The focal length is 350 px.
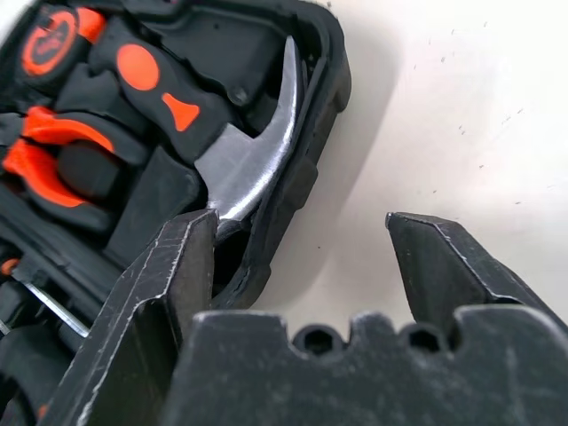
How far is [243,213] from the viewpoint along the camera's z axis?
0.123m

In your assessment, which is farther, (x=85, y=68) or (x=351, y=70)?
(x=85, y=68)

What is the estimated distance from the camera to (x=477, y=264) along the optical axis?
0.068 metres

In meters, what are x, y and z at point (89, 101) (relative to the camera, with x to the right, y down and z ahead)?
(-0.094, -0.054, 0.174)

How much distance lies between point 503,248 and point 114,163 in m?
0.161

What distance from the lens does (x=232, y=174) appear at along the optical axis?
13.1 centimetres

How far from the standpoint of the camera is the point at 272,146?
126 mm

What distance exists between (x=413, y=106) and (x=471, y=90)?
0.80 inches

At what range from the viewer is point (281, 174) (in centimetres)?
12.1

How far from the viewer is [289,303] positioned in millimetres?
134

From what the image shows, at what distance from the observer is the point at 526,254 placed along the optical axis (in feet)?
0.359

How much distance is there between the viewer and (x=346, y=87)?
13.8 centimetres

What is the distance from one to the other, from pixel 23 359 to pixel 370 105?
0.187 meters

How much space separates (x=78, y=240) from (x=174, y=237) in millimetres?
110

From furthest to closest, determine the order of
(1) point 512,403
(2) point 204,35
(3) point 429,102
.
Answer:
(2) point 204,35, (3) point 429,102, (1) point 512,403

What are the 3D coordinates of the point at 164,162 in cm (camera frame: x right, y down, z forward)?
(-5.1, -2.1, 15.5)

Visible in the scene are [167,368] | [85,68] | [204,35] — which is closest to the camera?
[167,368]

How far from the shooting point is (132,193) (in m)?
0.158

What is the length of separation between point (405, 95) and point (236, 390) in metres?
0.126

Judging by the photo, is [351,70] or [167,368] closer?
[167,368]

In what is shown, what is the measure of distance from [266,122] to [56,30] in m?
0.156

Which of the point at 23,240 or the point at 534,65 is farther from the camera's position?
the point at 23,240

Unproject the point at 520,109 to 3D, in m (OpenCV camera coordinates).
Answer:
(0.082, -0.035, 0.121)
